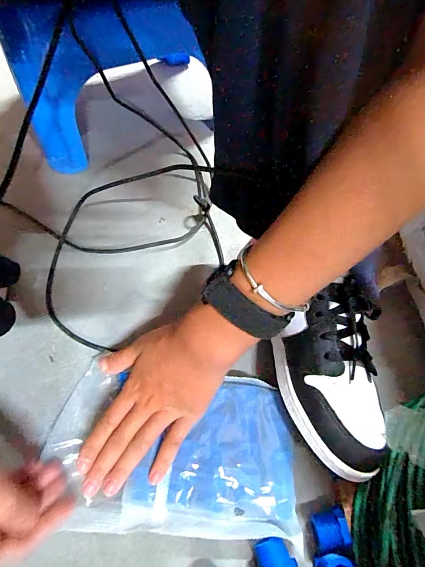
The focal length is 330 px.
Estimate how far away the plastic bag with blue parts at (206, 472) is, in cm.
30.3
